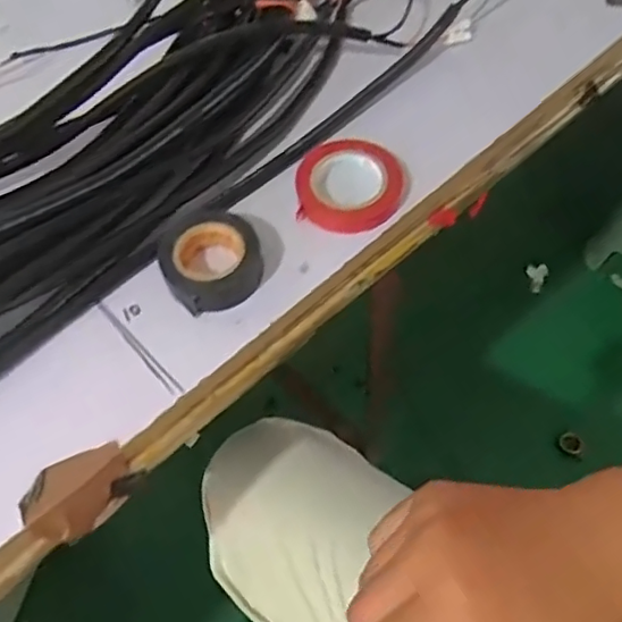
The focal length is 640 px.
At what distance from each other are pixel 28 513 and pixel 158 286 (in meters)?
0.126

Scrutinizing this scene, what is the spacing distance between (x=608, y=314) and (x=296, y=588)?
1022mm

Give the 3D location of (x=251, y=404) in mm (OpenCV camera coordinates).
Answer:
(-105, 166, 1139)

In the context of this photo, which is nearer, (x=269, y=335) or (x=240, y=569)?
(x=269, y=335)

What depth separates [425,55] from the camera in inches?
16.71

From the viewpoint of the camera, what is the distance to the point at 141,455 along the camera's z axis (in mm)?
312

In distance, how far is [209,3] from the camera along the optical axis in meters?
0.411

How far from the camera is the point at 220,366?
1.056 ft

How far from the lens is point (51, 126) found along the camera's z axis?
37.3cm

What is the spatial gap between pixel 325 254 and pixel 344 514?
0.740ft

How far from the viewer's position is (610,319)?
4.238ft

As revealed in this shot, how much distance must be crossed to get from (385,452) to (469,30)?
2.873 feet

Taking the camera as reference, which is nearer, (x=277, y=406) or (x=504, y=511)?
(x=504, y=511)

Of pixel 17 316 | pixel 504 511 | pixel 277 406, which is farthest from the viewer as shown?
pixel 277 406

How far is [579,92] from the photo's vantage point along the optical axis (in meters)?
0.419

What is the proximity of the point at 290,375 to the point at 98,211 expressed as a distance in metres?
0.834

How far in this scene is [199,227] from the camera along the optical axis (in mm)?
341

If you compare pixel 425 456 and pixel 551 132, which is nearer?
pixel 551 132

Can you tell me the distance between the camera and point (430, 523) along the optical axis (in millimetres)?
252

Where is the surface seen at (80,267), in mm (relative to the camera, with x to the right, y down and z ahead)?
(-122, -23, 339)

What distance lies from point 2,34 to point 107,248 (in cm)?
23.3

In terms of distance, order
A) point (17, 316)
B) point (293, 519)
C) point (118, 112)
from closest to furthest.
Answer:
point (17, 316)
point (118, 112)
point (293, 519)

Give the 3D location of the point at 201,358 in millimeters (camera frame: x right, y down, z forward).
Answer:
(-55, 24, 324)
